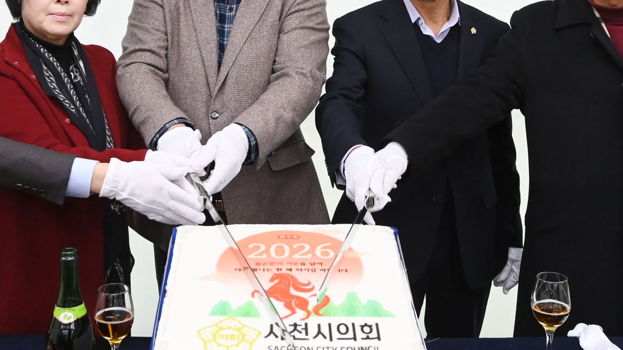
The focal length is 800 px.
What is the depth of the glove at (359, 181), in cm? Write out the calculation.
Edge pixels: (369, 146), (358, 211)
True size ≈ 12.7 cm
Size in the image = √((369 - 358)² + (211 - 146)²) = 66 px
Depth = focal length × true size / size in the image = 800 × 12.7 / 66 = 153.9 cm
